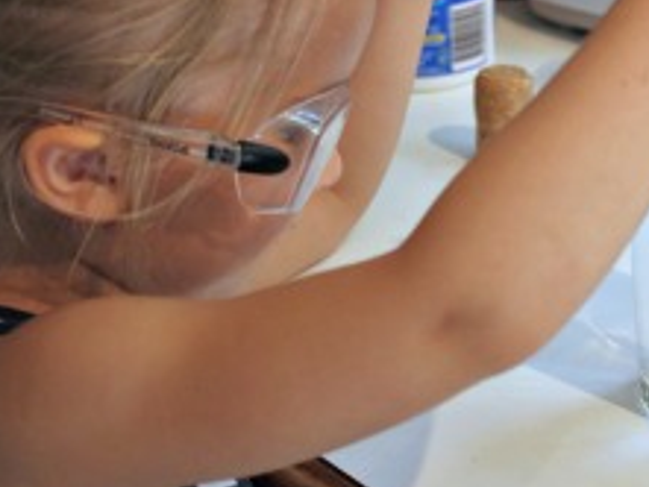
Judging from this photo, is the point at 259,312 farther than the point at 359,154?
No

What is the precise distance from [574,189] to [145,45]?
21 cm

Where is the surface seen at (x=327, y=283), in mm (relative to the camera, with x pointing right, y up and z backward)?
(1, -14, -693)

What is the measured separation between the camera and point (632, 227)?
0.68m

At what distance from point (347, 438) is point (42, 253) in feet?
0.76

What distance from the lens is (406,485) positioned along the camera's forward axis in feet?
2.91

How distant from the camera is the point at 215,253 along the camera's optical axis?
860 millimetres

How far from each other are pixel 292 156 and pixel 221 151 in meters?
0.04

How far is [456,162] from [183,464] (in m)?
0.53

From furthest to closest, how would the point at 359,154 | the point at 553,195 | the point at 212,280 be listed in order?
the point at 359,154
the point at 212,280
the point at 553,195

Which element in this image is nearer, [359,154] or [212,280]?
[212,280]

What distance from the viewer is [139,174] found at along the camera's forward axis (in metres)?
0.81

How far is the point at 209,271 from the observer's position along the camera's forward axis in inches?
34.4

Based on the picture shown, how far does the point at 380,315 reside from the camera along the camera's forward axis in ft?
2.21

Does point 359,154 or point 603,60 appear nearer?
point 603,60

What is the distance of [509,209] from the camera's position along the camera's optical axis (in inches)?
26.1

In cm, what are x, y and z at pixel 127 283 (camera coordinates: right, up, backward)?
(-9, -2, -88)

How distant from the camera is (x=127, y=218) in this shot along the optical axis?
827 millimetres

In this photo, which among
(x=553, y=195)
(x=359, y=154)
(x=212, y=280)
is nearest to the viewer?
(x=553, y=195)

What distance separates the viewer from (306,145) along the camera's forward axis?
0.80 metres

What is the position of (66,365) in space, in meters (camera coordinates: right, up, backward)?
(-0.10, -0.05, -0.74)

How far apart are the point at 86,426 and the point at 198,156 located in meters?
0.12

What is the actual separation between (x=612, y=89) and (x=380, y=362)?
0.42 feet
